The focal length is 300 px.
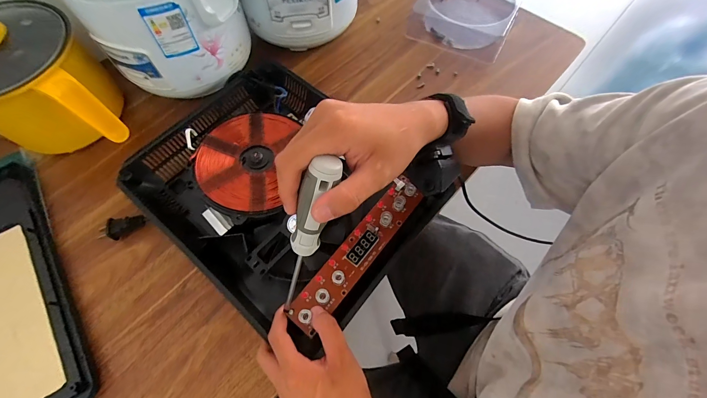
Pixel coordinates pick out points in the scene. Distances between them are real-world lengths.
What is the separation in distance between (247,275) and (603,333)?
33.6 cm

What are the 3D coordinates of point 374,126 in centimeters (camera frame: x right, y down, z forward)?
(1.5, -5.0, 21.1)

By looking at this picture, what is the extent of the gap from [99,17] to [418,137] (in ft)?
1.34

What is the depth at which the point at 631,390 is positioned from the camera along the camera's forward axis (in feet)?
0.65

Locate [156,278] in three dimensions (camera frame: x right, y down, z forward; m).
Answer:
(-0.241, 0.097, 0.372)

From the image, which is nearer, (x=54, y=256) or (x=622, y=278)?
(x=622, y=278)

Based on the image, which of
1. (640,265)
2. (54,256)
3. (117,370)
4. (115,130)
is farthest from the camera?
(115,130)

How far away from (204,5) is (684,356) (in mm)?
542

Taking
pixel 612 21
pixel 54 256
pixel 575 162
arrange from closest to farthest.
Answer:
pixel 575 162 < pixel 54 256 < pixel 612 21

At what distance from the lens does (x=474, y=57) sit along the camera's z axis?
0.54 m

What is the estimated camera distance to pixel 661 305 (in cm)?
18.8

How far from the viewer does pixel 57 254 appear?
383mm

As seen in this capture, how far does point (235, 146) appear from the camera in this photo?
0.40 m

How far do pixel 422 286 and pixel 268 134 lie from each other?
14.96 inches

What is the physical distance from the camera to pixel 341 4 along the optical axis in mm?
487

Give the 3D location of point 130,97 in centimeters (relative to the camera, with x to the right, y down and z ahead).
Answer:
(-35.6, -16.2, 48.7)

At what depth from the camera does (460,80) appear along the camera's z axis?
0.52 m

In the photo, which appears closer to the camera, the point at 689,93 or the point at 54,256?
the point at 689,93

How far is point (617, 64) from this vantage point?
106.6 cm

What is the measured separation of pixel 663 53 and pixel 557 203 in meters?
1.12

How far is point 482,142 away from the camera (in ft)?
1.16

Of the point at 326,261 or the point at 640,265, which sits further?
the point at 326,261

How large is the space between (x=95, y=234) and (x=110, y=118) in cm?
15.6
